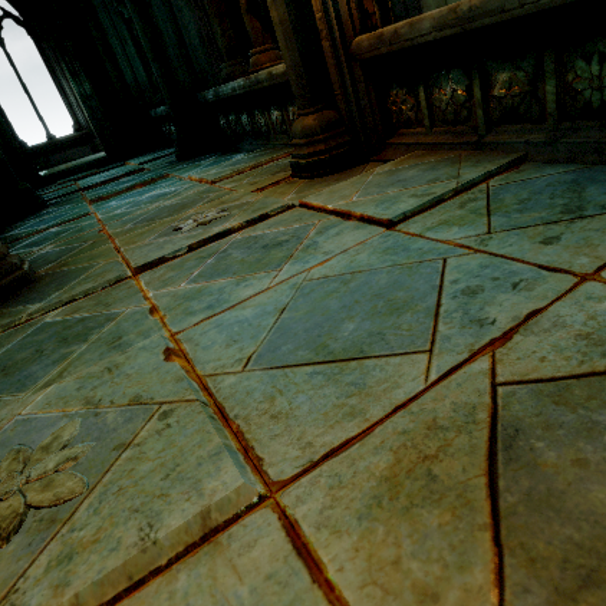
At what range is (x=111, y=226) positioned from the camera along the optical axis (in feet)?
12.8

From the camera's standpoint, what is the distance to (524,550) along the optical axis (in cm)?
67

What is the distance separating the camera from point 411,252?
1703 millimetres

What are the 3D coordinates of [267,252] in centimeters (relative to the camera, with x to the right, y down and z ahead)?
(-16, -24, 218)

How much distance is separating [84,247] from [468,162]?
8.88 ft

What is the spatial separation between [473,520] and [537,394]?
32 centimetres

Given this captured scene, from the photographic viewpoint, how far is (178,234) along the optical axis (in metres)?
2.81

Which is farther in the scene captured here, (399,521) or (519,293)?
(519,293)

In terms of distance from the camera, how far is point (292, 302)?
1634 mm

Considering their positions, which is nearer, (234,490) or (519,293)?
(234,490)

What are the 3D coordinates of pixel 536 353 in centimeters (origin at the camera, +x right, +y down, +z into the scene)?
(54, 12, 102)

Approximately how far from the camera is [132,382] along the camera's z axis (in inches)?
54.7

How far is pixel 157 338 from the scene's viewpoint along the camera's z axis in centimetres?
161

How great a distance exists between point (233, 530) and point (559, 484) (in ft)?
1.89

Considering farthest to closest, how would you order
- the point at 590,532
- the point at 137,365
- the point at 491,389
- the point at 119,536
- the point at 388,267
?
the point at 388,267, the point at 137,365, the point at 491,389, the point at 119,536, the point at 590,532

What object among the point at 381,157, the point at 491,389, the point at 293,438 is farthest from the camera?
the point at 381,157

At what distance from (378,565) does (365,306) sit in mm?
829

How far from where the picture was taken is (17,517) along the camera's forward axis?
3.34 ft

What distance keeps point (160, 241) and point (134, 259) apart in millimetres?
229

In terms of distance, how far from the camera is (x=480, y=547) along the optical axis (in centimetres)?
69

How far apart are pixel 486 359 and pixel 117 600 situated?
2.83 feet

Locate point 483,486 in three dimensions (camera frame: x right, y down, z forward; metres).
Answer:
(0.31, 0.31, 0.78)

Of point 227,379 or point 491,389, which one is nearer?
point 491,389
